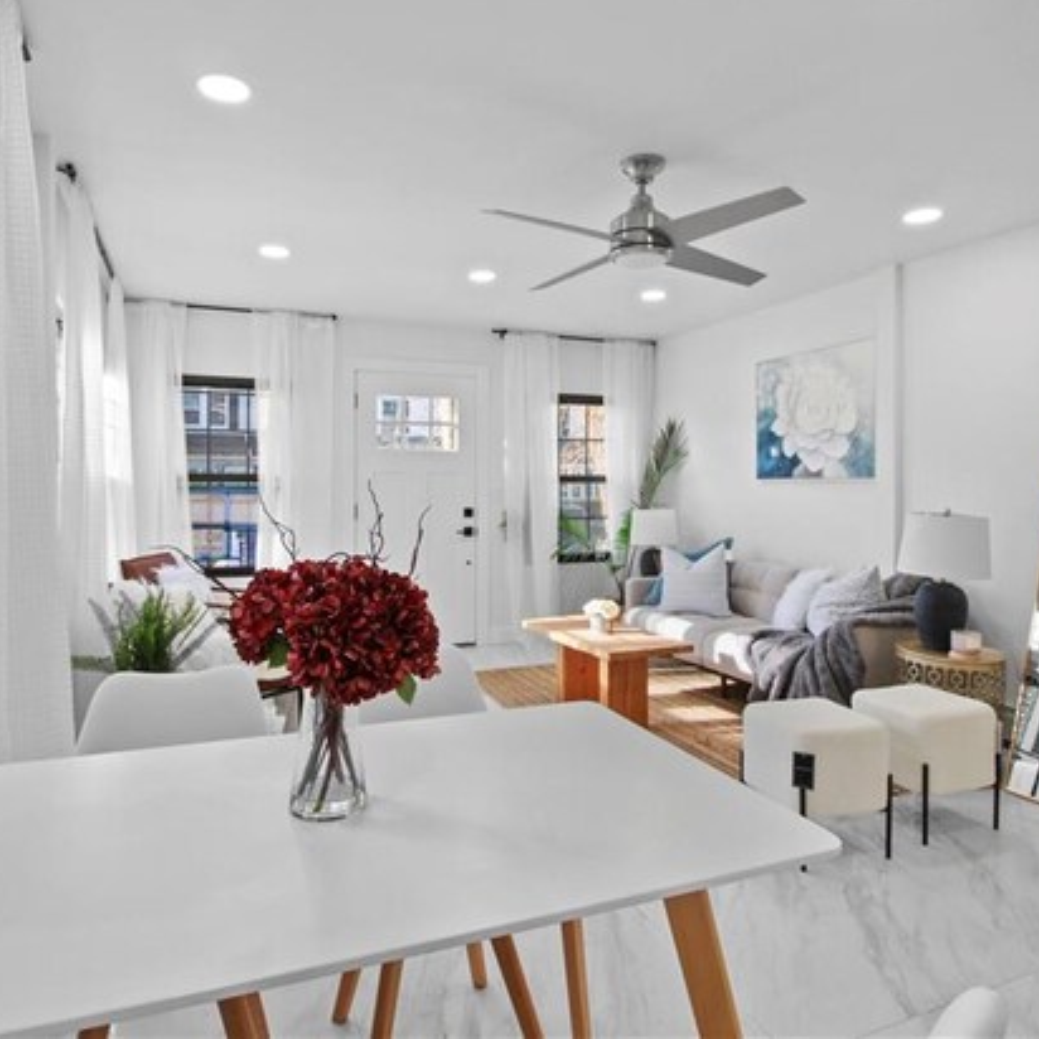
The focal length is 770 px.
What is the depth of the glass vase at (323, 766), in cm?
120.9
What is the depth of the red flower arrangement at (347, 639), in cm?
118.0
